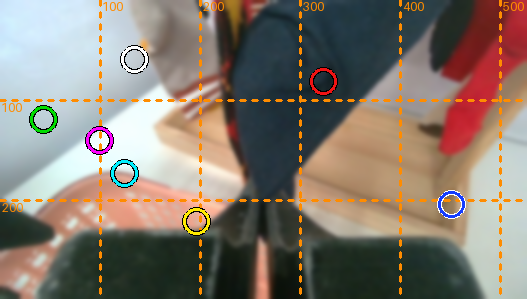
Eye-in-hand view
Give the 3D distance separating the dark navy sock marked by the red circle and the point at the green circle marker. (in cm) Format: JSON {"answer_cm": 72.5}
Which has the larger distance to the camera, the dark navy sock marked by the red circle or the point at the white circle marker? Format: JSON {"answer": "point at the white circle marker"}
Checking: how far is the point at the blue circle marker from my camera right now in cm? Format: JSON {"answer_cm": 40.7}
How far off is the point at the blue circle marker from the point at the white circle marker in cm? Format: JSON {"answer_cm": 78.9}
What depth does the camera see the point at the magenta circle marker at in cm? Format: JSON {"answer_cm": 61.4}
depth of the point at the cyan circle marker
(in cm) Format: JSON {"answer_cm": 31.6}
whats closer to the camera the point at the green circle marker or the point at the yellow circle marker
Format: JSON {"answer": "point at the yellow circle marker"}
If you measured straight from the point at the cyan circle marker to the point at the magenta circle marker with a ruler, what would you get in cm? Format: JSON {"answer_cm": 37.2}
